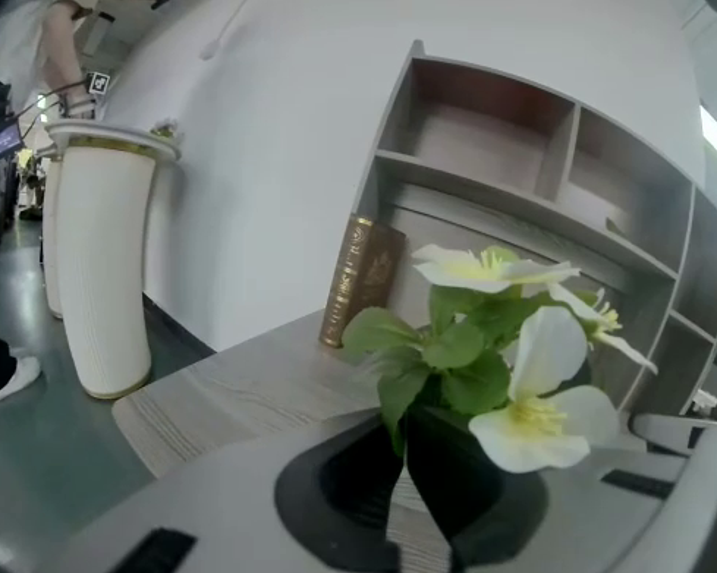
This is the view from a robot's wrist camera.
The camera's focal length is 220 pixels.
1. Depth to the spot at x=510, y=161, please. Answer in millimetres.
Maybe 367 millimetres.
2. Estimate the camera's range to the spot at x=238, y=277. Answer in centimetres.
That's 67.8 centimetres.
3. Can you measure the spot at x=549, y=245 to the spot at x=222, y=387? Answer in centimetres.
About 58.7 centimetres.
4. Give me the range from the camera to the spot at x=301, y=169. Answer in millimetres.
It's roughly 554 millimetres from the lens.
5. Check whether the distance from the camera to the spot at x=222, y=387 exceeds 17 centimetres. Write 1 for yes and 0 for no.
1
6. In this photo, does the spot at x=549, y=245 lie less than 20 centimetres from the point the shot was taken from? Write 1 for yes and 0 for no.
0
